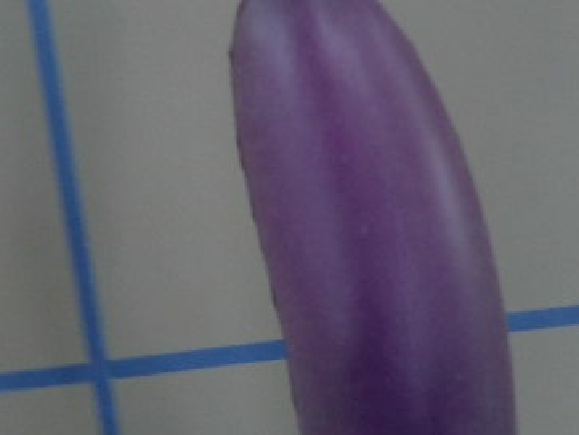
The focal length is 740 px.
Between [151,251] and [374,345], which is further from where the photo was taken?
[151,251]

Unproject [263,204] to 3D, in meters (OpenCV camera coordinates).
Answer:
(-0.004, -0.002, 0.125)

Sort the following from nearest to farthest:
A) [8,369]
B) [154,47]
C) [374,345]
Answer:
[374,345]
[154,47]
[8,369]

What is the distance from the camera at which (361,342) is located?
117mm

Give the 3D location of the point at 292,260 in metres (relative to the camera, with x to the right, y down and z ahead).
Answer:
(0.001, 0.007, 0.121)

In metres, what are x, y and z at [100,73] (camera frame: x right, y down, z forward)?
(-0.099, -0.076, 0.396)

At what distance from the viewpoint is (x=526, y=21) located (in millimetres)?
366

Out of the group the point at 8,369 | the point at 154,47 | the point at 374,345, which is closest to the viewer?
the point at 374,345

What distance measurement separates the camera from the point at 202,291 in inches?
15.91

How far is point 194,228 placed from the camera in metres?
0.401

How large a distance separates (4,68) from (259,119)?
321 mm

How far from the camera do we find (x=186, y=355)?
409mm

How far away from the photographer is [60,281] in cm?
41.1

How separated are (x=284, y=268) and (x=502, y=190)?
10.99 inches

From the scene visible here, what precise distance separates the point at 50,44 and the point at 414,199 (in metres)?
0.328

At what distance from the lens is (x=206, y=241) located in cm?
40.1

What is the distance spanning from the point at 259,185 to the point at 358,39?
0.097 feet

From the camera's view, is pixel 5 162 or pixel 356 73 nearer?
pixel 356 73

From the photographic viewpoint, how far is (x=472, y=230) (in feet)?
0.417

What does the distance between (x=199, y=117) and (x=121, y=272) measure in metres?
0.092

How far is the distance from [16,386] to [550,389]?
0.285m

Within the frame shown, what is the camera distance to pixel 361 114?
0.118 metres
